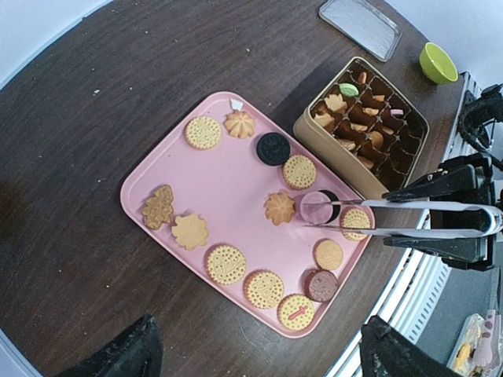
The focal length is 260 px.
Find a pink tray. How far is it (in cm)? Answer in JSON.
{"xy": [222, 184], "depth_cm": 33.7}
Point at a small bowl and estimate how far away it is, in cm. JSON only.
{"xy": [432, 54], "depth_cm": 49.4}
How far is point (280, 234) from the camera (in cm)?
34.0
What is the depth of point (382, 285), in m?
0.364
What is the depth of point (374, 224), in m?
0.381
